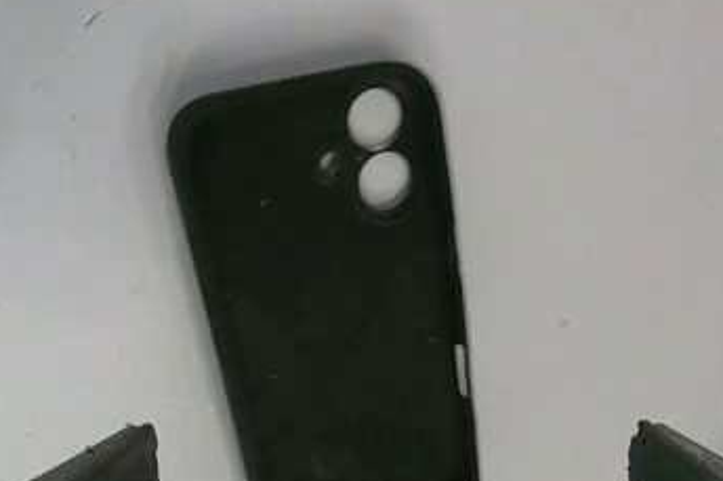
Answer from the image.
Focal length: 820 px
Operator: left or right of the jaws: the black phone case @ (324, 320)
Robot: left
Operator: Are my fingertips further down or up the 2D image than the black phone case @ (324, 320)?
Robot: down
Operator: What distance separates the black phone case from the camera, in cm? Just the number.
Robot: 23.7
